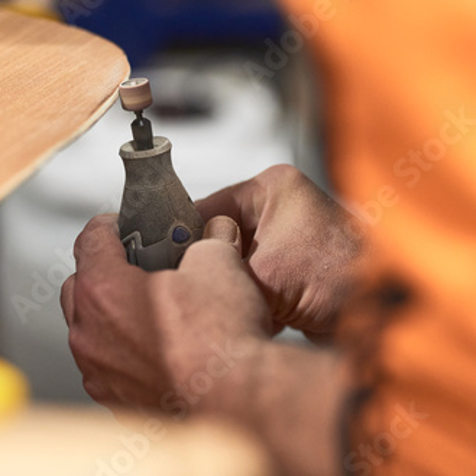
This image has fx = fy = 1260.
The rotary power tool at (152, 191) is how far from the camera? (in millimetres)
Answer:
651 millimetres
